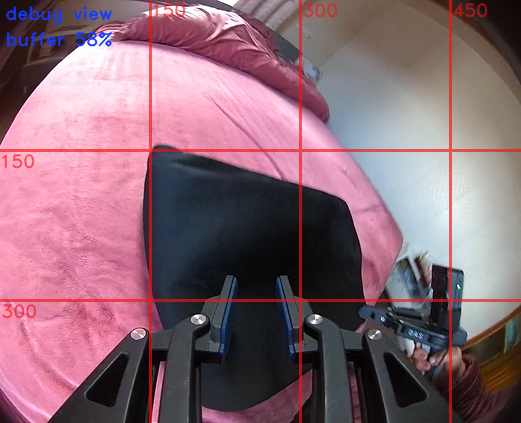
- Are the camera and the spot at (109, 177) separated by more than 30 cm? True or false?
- False
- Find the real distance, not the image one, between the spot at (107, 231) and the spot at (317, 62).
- 270.3 cm
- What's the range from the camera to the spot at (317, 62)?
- 173.9 cm
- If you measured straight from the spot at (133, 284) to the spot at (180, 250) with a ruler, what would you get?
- 6.0 cm
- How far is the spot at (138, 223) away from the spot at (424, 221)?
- 198.9 cm
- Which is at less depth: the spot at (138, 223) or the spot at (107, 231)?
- The spot at (107, 231)
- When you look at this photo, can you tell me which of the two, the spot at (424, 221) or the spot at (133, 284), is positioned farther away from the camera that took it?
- The spot at (424, 221)
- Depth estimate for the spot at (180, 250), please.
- 17.9 cm
